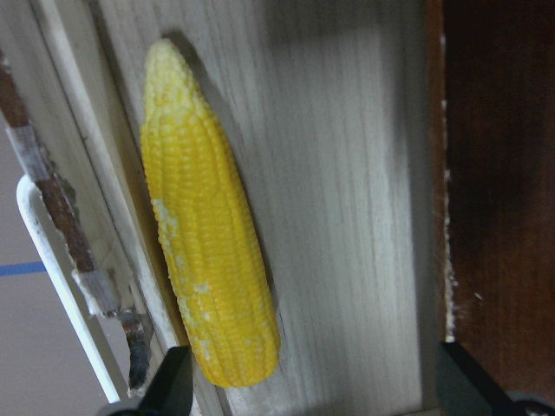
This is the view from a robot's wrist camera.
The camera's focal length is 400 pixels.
max dimension of the corn: 177 millimeters
the corn physical width: 42 millimeters
